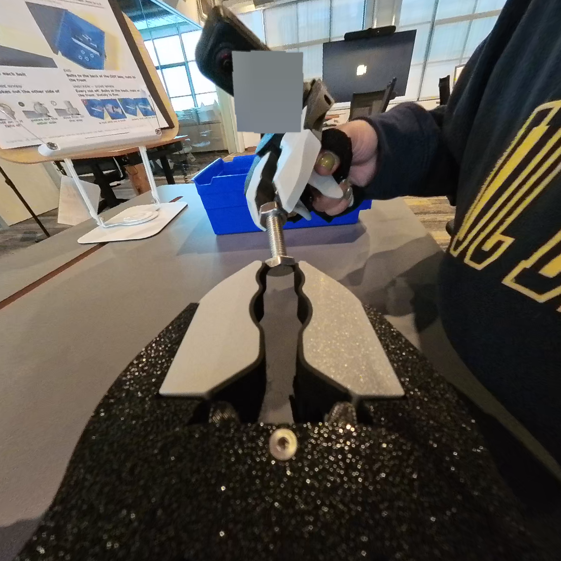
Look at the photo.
In the depth comparison of the surface at [433, 42] and the surface at [53, 125], the closer one is the surface at [53, 125].
Weighing the surface at [31, 85] against the surface at [446, 10] for camera distance, the nearer is the surface at [31, 85].
In the comparison between the surface at [14, 484] and the surface at [96, 375], the closer to the camera is the surface at [14, 484].
The actual distance between the surface at [433, 42] and the surface at [14, 484] is close to 7.231 metres.
Along the camera's viewing axis, the surface at [164, 361] is 0.071 metres out.
The surface at [446, 10] and the surface at [53, 125] sit about 7.042 metres from each other.
